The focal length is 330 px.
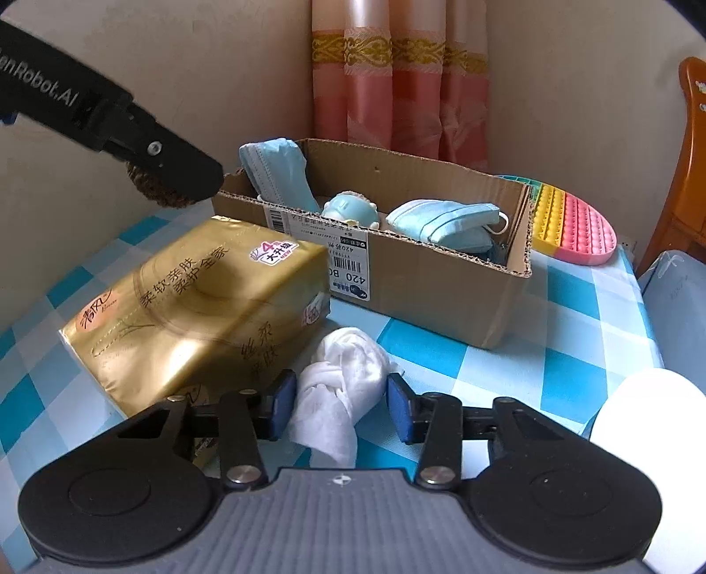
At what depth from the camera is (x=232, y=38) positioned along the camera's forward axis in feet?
1.112

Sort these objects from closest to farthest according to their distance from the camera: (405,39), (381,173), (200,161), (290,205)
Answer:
(200,161), (290,205), (381,173), (405,39)

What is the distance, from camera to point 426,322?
206mm

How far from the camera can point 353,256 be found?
0.199 meters

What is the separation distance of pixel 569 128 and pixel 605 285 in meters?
0.798

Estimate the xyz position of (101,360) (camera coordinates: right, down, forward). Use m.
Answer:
(-0.107, 0.025, 0.116)

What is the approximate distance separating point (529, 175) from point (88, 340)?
1121 millimetres

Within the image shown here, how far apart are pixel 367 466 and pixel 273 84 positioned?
22.04 inches

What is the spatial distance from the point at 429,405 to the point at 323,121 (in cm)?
60.1

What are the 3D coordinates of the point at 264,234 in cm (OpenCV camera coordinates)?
(-4.5, -4.0, 18.5)

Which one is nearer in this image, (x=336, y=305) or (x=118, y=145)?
(x=118, y=145)

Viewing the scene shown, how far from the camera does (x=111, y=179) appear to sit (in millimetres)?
291

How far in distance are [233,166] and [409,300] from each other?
0.396 meters

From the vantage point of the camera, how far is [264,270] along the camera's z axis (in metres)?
0.159

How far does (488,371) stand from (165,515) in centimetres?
18.8

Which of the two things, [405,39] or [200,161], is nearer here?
[200,161]

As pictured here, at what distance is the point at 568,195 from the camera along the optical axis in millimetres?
381

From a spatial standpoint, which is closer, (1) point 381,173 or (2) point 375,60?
(1) point 381,173

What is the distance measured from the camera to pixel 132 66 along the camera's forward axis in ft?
0.791

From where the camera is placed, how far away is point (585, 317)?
0.220m

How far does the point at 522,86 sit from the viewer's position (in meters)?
0.705

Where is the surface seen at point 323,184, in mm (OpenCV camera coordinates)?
(-20, -125, 331)

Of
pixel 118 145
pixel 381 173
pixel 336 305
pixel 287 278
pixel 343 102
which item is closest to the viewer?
pixel 118 145
